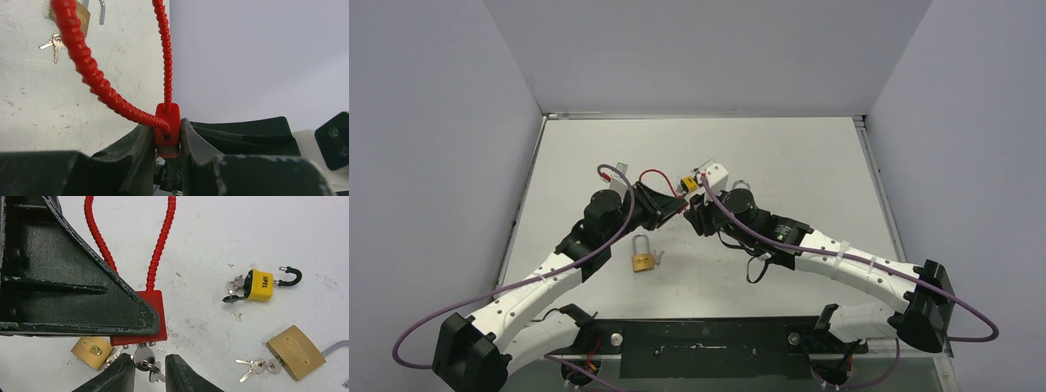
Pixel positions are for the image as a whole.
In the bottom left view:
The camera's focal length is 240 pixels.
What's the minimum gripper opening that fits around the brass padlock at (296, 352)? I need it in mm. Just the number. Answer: 67
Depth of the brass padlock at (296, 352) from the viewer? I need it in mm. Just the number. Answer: 342
